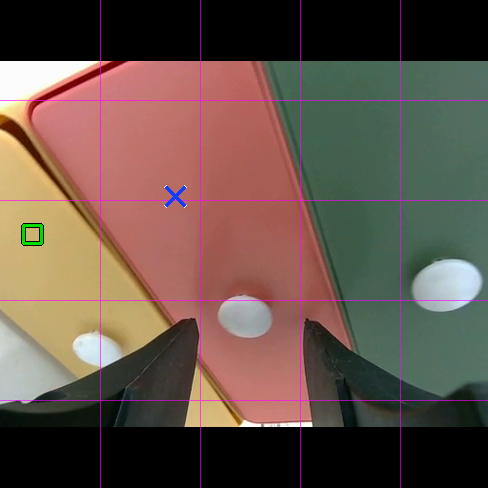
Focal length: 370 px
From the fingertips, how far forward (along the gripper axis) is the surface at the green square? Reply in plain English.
The along-axis distance from the fingertips to the surface at the green square works out to 16 millimeters.
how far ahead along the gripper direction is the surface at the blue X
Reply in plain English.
The axial distance from the jaws to the surface at the blue X is 15 millimeters.
